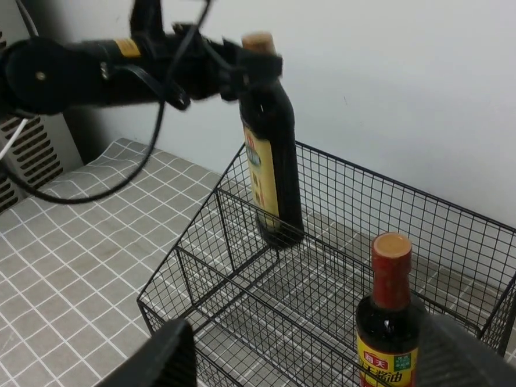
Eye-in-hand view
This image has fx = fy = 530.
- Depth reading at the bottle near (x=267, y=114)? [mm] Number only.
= 549
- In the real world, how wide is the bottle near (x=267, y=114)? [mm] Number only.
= 55
